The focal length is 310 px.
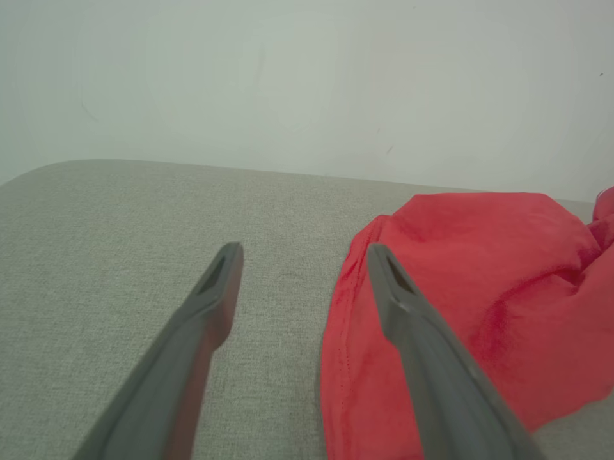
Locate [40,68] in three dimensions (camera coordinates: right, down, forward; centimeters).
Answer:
(-46.5, -28.4, 50.8)

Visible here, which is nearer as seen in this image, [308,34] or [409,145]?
[308,34]

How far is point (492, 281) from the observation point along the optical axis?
213 mm

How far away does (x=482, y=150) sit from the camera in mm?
649

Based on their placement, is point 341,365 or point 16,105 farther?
point 16,105

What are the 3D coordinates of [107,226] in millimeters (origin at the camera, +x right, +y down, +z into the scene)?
(-189, -4, 283)

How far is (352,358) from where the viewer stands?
0.19 metres

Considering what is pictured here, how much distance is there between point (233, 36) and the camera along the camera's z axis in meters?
0.52

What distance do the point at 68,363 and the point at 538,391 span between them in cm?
27.8

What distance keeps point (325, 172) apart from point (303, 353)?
0.49 meters

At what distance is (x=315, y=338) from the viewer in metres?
0.21

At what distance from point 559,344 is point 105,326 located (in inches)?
11.47

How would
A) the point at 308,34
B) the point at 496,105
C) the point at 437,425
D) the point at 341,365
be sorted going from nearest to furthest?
the point at 437,425
the point at 341,365
the point at 308,34
the point at 496,105

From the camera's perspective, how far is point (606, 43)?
1.842 feet

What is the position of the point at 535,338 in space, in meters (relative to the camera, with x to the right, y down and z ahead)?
(0.142, 0.067, 0.191)

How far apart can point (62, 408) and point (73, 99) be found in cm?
58.8

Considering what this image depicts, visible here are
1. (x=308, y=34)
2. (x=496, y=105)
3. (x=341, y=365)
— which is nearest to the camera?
(x=341, y=365)

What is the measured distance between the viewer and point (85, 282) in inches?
8.74

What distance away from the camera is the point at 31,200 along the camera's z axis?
1.033ft

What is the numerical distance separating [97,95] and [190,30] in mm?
206

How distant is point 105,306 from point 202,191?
18.1 cm

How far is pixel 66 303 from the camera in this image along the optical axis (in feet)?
0.67
